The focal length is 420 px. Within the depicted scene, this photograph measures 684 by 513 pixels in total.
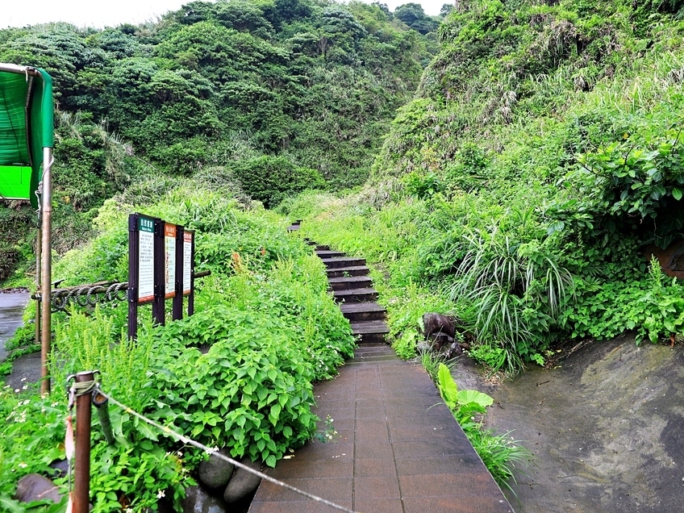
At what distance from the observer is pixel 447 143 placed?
10.8m

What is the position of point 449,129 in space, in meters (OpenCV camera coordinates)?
(2.94, -3.47, 11.08)

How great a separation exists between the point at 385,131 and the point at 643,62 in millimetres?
14895

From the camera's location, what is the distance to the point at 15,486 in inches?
79.9

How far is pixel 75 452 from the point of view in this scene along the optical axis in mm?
1677

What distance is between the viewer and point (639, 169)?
3949mm

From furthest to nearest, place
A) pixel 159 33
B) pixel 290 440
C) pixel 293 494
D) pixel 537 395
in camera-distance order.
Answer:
pixel 159 33, pixel 537 395, pixel 290 440, pixel 293 494

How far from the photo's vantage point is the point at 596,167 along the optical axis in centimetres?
419

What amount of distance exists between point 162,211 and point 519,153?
22.5ft

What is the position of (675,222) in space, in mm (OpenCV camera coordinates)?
(3442, -359, 4161)

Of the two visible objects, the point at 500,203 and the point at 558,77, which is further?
the point at 558,77

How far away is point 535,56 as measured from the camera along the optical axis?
10193 millimetres

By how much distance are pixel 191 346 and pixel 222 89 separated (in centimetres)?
1949

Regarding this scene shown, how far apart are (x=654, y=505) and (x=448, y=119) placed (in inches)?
399

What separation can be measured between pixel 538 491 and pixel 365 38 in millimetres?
26911

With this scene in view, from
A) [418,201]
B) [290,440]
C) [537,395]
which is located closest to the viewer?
[290,440]

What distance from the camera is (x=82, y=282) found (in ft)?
19.6

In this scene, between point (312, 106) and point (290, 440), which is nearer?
point (290, 440)

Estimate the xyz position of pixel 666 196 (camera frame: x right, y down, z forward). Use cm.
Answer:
(330, -62, 409)

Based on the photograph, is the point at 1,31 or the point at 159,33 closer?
the point at 1,31

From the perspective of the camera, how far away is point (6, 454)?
219 centimetres

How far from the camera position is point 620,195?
165 inches

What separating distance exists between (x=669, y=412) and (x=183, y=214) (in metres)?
7.70
